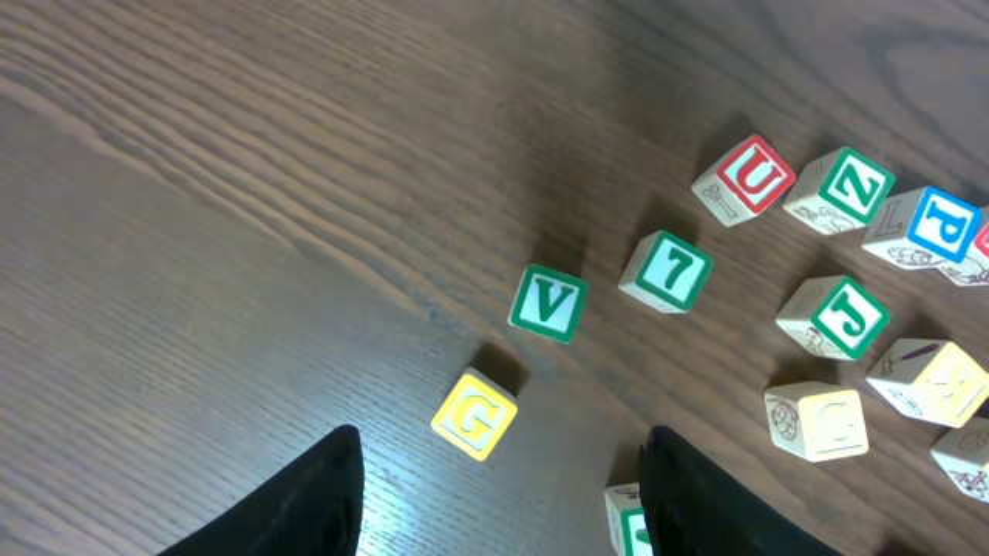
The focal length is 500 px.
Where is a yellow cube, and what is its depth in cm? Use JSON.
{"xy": [479, 410], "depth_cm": 22.9}
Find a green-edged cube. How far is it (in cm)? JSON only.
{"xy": [550, 294], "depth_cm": 23.3}
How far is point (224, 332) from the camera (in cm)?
25.8
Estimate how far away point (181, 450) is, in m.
0.25
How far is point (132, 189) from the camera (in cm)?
26.3
